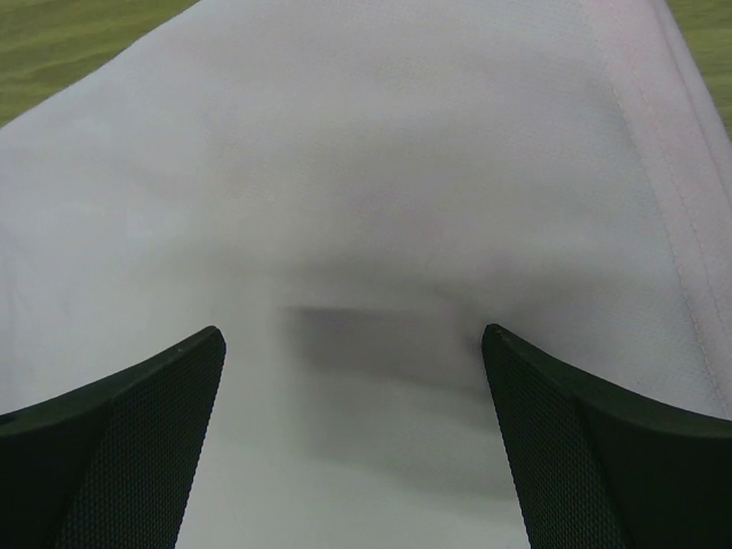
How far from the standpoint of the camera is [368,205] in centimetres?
15.5

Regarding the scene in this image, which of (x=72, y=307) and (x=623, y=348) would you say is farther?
(x=72, y=307)

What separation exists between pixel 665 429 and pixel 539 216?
8.7 cm

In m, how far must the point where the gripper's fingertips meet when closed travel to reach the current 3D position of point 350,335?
0.015

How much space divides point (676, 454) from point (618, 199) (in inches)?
3.77

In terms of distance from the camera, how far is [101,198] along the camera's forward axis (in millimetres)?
188

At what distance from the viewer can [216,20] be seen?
161mm

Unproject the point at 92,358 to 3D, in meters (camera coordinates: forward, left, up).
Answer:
(0.202, 0.126, -0.037)

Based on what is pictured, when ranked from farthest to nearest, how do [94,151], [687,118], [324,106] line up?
[94,151]
[324,106]
[687,118]

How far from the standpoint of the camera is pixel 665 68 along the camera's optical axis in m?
0.124

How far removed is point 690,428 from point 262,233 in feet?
0.461

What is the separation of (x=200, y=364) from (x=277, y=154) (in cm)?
7.8

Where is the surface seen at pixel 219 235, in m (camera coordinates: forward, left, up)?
(0.173, 0.058, 0.016)

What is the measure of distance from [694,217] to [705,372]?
0.046 meters

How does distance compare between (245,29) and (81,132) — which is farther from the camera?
(81,132)

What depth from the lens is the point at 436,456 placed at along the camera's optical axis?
0.161 m

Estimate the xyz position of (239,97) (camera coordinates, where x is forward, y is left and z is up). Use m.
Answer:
(0.163, 0.047, 0.065)

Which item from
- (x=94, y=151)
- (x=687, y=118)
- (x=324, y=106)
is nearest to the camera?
(x=687, y=118)

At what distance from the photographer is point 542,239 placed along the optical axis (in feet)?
0.459

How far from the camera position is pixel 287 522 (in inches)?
7.24

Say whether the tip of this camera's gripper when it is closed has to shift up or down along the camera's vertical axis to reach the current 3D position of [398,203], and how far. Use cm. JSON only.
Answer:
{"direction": "up", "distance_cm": 4.4}

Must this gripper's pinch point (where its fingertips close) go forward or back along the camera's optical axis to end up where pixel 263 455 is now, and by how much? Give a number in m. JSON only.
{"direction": "forward", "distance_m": 0.033}

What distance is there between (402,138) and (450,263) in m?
0.044

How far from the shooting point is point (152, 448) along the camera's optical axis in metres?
0.101

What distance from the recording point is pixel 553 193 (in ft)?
0.450

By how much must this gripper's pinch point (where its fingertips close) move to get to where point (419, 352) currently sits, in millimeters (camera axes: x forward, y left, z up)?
(8, -24, -7)

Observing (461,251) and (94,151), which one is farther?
(94,151)
